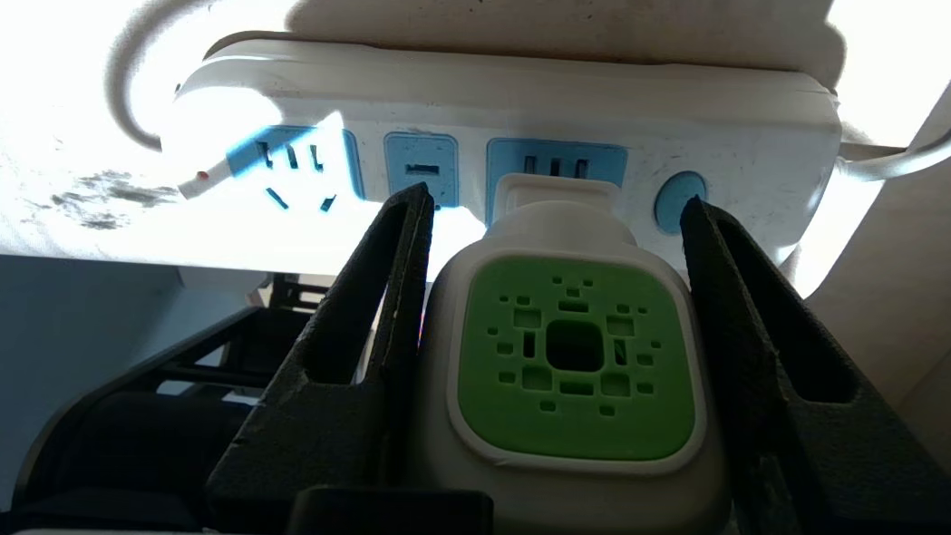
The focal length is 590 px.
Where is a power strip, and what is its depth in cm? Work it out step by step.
Pixel: (443, 120)
Edge pixels: (164, 144), (824, 185)
Size in the image = sqrt((824 - 164)^2 + (185 - 144)^2) = 661 px
Physical size: about 17.5 cm
Depth = focal length * physical size / size in the image = 590 * 17.5 / 661 = 15.6 cm
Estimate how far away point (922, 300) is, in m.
1.333
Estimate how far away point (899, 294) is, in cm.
132.6
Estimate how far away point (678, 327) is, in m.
0.086
